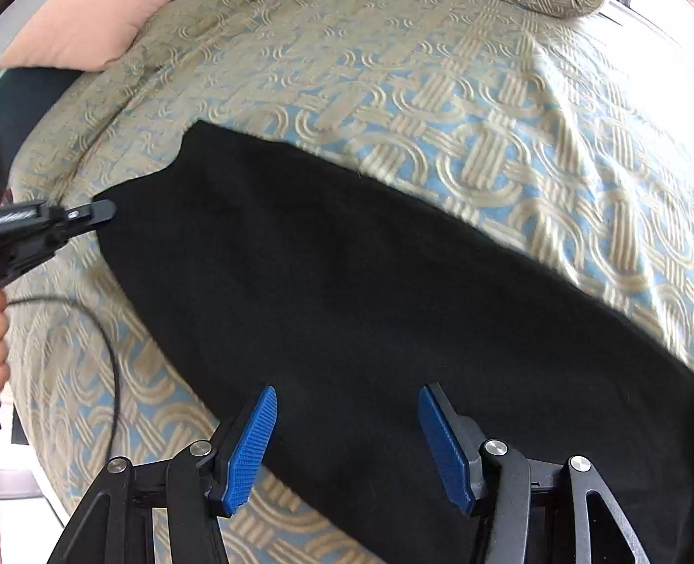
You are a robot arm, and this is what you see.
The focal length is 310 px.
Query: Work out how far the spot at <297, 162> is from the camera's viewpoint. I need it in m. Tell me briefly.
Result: Roughly 0.249 m from the viewpoint.
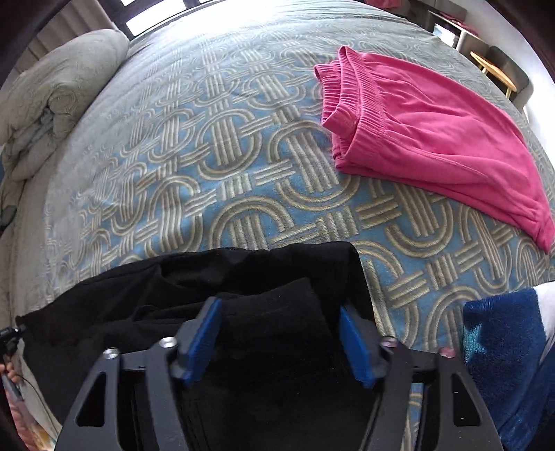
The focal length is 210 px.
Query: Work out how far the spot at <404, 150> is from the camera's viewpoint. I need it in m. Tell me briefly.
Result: Roughly 0.116 m from the viewpoint.
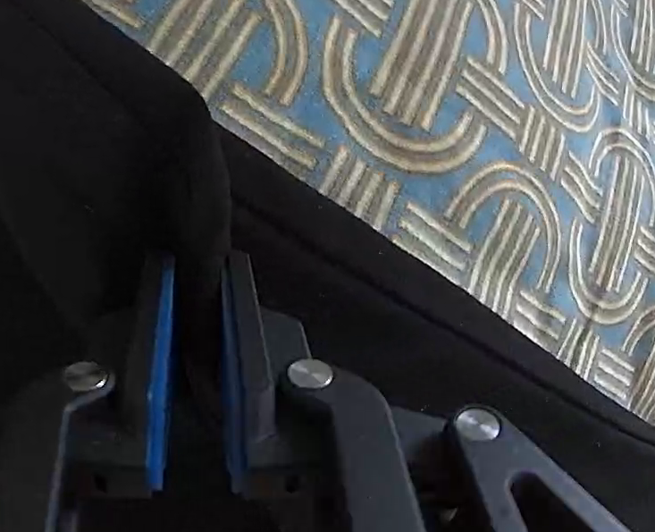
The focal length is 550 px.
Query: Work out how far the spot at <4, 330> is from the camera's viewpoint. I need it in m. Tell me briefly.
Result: Roughly 0.115 m from the viewpoint.
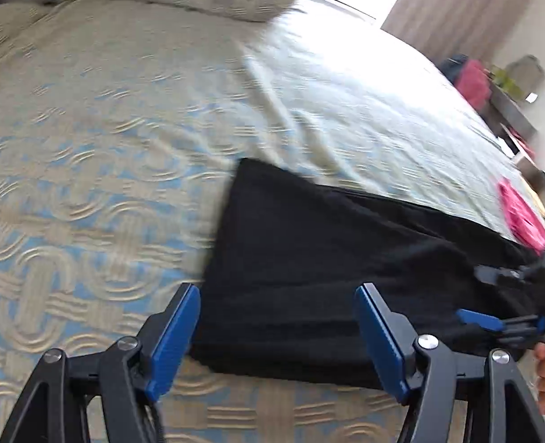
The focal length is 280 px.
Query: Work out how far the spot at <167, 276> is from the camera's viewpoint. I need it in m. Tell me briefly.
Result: Roughly 0.190 m from the viewpoint.
